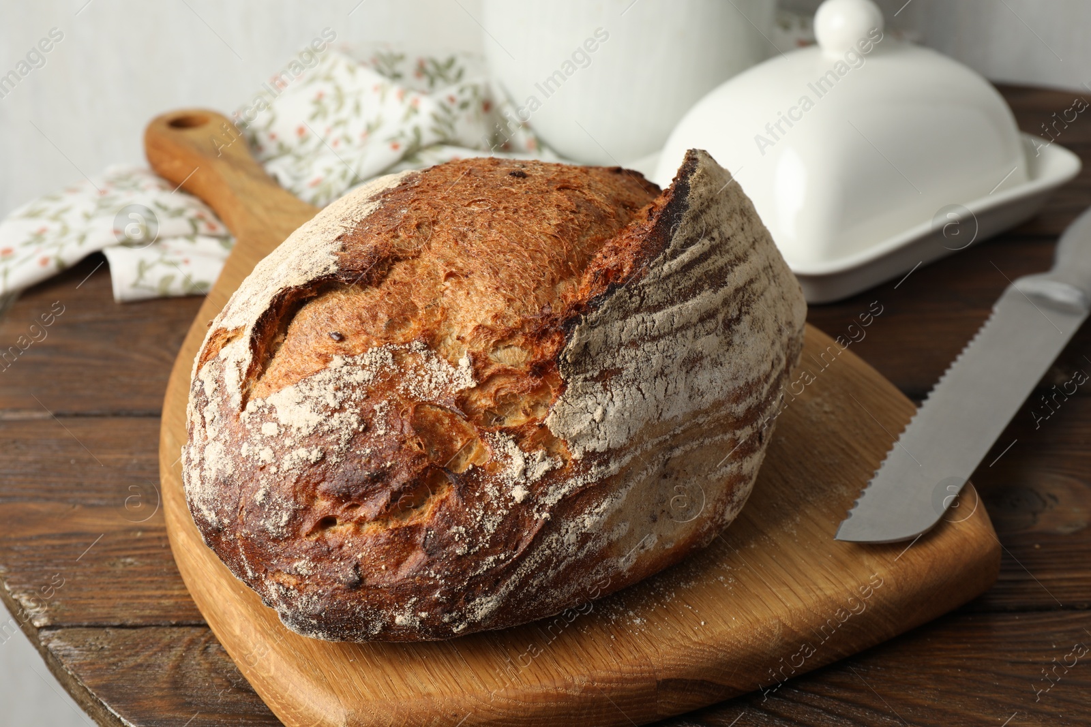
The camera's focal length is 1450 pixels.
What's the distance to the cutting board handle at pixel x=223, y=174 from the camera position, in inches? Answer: around 28 in
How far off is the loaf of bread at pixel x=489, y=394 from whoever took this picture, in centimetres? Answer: around 46 cm
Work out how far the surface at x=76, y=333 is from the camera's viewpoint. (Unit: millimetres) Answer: around 659 mm
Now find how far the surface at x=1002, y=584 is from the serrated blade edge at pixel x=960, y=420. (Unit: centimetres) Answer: around 6 cm
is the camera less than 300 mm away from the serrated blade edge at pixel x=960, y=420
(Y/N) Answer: N
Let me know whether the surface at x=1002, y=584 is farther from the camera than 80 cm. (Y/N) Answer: N
